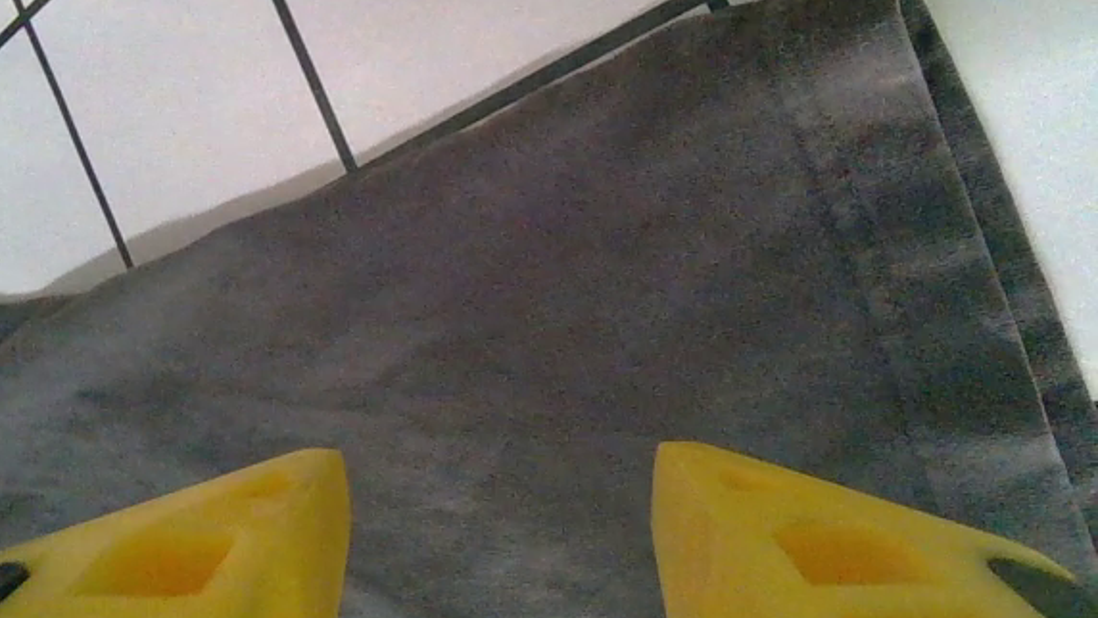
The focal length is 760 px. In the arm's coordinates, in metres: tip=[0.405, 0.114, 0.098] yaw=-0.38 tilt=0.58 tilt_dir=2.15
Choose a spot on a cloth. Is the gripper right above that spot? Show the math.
Cloth: pixel (734, 237)
Going straight down, the gripper lands at: (675, 312)
Offset right in the picture ≈ 0.012 m
Offset up in the picture ≈ 0.018 m
Picture right, in the arm's axes = (cos(yaw), sin(yaw)) = (cos(-0.38), sin(-0.38)) = (0.929, -0.371)
Picture up, in the arm's axes = (-sin(yaw), cos(yaw)) = (0.371, 0.929)
Move = offset right × picture right + offset up × picture up = 0.012 × (0.929, -0.371) + 0.018 × (0.371, 0.929) = (0.018, 0.012) m
Goal = tip + move = (0.405, 0.114) + (0.018, 0.012) = (0.423, 0.126) m
Distance to move = √(0.018² + 0.012²) = 0.022 m
Lined up (within 0.02 m)? 0.022 ≥ 0.02, so no
